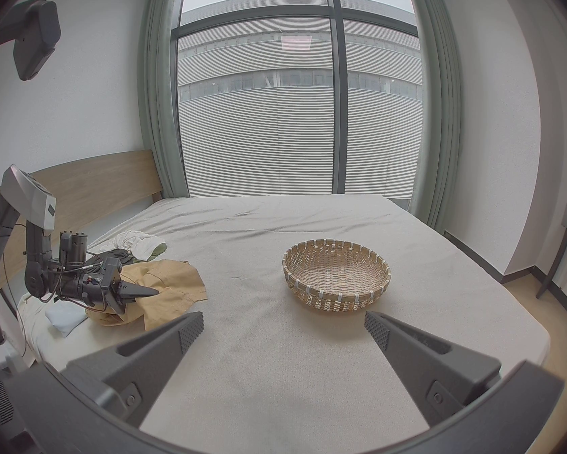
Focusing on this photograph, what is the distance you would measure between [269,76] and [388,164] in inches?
47.91

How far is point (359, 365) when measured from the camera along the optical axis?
0.252 meters

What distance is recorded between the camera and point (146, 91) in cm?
101.0

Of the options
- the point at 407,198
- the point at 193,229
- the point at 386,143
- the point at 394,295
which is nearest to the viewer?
the point at 394,295

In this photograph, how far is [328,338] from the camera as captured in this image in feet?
1.031

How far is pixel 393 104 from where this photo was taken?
1.077 metres

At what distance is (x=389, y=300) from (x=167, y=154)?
1721 millimetres

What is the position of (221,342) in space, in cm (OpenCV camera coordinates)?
(-13.0, 24.3, 31.6)

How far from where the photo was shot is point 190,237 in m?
0.746

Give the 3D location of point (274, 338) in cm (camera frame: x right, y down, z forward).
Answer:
(-1.9, 22.9, 32.3)

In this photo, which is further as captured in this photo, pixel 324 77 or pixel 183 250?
pixel 324 77

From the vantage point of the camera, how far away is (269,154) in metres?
1.400

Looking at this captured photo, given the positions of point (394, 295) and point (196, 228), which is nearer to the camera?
point (394, 295)

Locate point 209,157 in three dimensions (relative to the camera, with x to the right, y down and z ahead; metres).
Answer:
(-0.655, -0.612, 1.407)

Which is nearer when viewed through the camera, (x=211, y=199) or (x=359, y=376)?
(x=359, y=376)

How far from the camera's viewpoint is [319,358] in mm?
277

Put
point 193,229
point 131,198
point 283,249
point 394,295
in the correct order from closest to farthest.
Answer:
point 394,295 < point 283,249 < point 193,229 < point 131,198

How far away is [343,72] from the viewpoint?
1.001 meters

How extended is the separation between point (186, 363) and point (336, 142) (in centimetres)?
152.2

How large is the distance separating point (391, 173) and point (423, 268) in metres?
1.107

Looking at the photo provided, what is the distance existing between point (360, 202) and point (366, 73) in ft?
3.422

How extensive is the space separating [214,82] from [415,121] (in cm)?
172.8

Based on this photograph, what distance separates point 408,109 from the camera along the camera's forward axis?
1.070 metres
